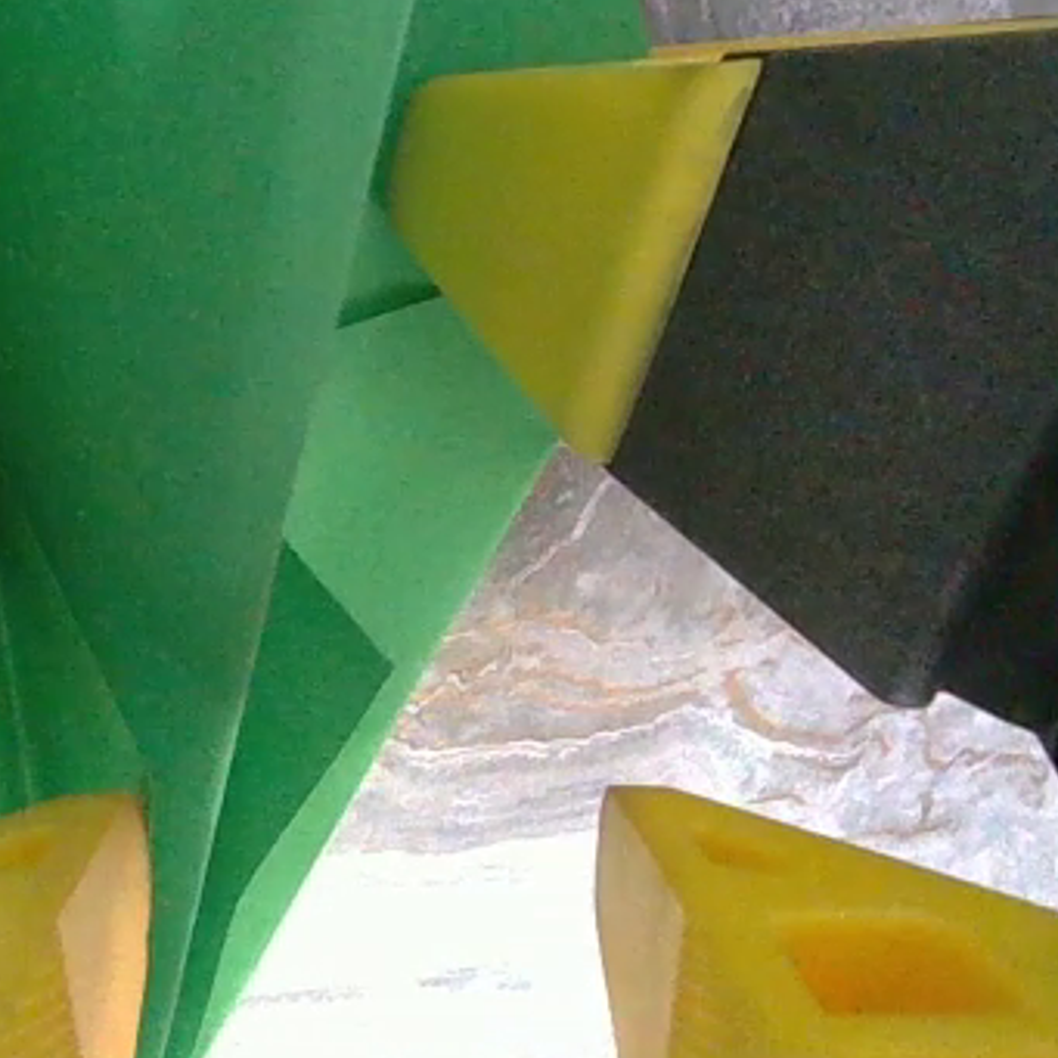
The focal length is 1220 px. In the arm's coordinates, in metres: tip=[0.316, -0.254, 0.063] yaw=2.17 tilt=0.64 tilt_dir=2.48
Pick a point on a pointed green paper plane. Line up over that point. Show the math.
Pointed green paper plane: at (69, 591)
Where the gripper would land: (112, 634)
Offset right in the picture ≈ -0.011 m
Offset up in the picture ≈ 0.015 m
Picture right, in the arm's axes = (cos(yaw), sin(yaw)) = (cos(2.17), sin(2.17)) = (-0.564, 0.826)
Picture up, in the arm's axes = (-sin(yaw), cos(yaw)) = (-0.826, -0.564)
Move = offset right × picture right + offset up × picture up = -0.011 × (-0.564, 0.826) + 0.015 × (-0.826, -0.564) = (-0.006, -0.018) m
New position = tip + move = (0.316, -0.254) + (-0.006, -0.018) = (0.310, -0.272) m
Distance to move = √((-0.006)² + (-0.018)²) = 0.019 m
Lined up before moving (within 0.02 m)? 0.019 < 0.02, so yes
